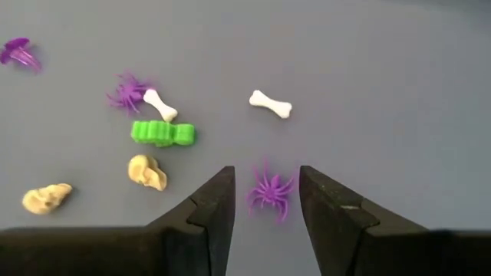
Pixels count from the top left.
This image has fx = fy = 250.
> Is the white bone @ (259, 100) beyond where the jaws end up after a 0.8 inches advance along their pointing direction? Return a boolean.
true
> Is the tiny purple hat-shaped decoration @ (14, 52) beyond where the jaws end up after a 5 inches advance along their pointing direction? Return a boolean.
false
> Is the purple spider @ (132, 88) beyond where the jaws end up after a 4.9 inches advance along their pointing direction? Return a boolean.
false
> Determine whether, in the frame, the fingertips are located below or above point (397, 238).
above
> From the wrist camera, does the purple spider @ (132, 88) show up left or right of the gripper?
left
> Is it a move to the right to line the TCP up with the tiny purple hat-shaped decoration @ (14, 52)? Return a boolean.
false
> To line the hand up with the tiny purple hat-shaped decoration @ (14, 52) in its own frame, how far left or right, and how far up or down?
left 6.9 inches; up 2.0 inches
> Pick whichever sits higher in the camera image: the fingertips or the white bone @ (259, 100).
the white bone @ (259, 100)
